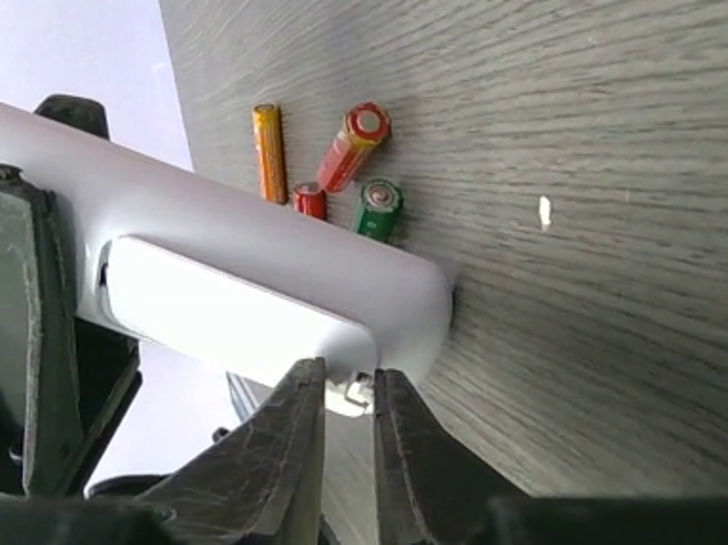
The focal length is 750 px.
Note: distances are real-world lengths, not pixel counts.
1. How far from the spot at pixel [240, 124] is the spot at pixel [552, 299]? Don't use digits.
Two hundred eighty-four millimetres
2. Is it more than 200 millimetres from the camera to the spot at pixel [310, 244]? Write 1 for yes and 0 for no.
0
3. Camera distance of the spot at pixel [698, 8]? Don't use digits.
Eighty-three millimetres
4. Does the spot at pixel [715, 188] lie beyond 100 millimetres of the camera? Write 1 for yes and 0 for no.
0
5. Estimate how far from the lens the spot at pixel [516, 375] is. Don't use digits.
One hundred forty-five millimetres
6. the depth at the spot at pixel [552, 299]? Don't use digits.
One hundred twenty-six millimetres
7. Of the spot at pixel [240, 124] and the spot at pixel [23, 420], which lies nearer to the camera?
The spot at pixel [23, 420]
8. how far between the spot at pixel [715, 188] and the spot at pixel [23, 420]
Don't use digits.
One hundred fifty-nine millimetres
